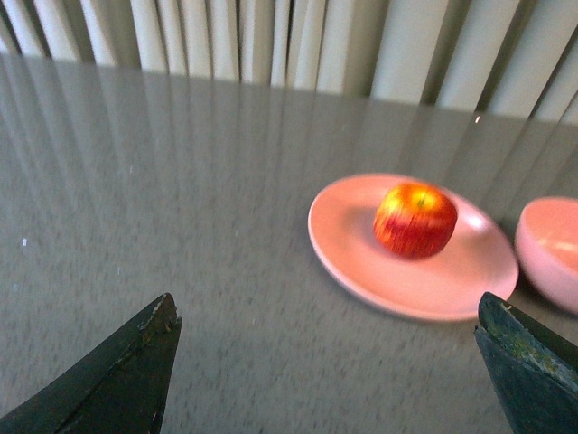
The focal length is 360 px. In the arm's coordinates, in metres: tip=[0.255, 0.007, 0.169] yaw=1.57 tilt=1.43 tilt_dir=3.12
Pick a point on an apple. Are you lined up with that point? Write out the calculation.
Apple: pixel (415, 220)
Where the gripper would land if it went straight down: below the image
Offset right in the image: about 0.110 m
Offset up in the image: about 0.173 m
Image right, in the arm's axes = (cos(yaw), sin(yaw)) = (cos(1.57), sin(1.57)) = (0.001, 1.000)
Image up, in the arm's axes = (-sin(yaw), cos(yaw)) = (-1.000, 0.001)
Move = offset right * image right + offset up * image up = 0.110 * (0.001, 1.000) + 0.173 * (-1.000, 0.001) = (-0.173, 0.110) m
New position = tip + move = (0.255, 0.007) + (-0.173, 0.110) = (0.082, 0.117) m
Length of the move = sqrt((-0.173)^2 + 0.110^2) = 0.205 m
Lined up (within 0.02 m)? 0.205 >= 0.02, so no
